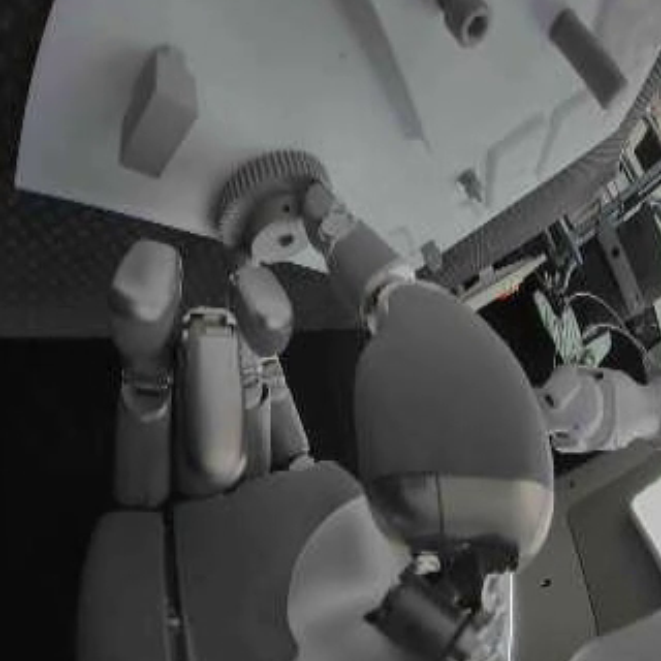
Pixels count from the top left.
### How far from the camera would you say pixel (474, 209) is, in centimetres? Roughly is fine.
24 centimetres, roughly.

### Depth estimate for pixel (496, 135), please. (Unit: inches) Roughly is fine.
I'd estimate 6 inches.

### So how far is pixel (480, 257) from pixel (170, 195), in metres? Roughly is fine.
About 0.55 metres, straight-line.

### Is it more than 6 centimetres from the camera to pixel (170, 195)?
Yes

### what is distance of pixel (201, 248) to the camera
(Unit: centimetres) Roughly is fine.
Roughly 15 centimetres from the viewpoint.

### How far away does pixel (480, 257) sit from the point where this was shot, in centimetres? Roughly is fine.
51 centimetres or so.

